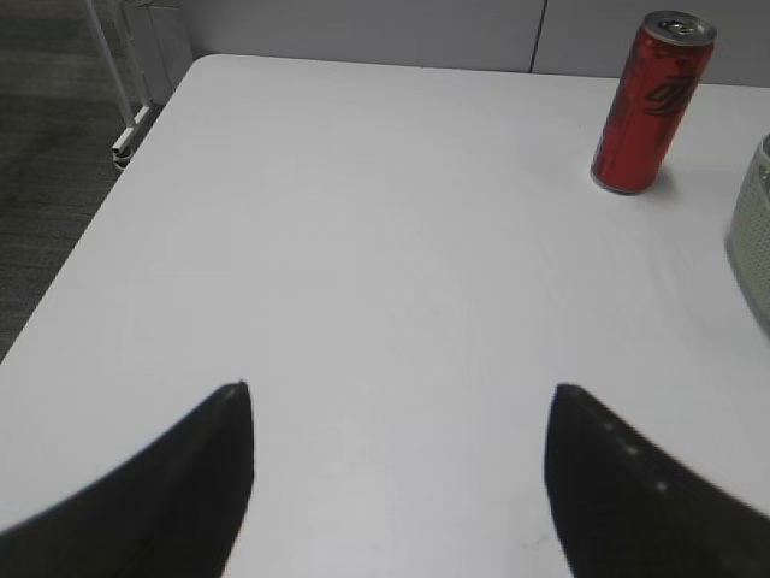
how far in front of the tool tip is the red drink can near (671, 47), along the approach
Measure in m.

0.361 m

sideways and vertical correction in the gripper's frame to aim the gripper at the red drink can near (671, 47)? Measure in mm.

201 mm to the right / 74 mm up

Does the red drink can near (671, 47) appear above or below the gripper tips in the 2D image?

above

